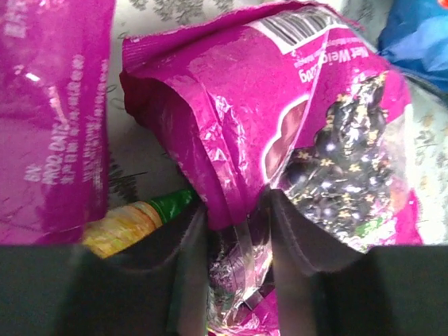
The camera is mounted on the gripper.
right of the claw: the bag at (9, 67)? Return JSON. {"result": false}
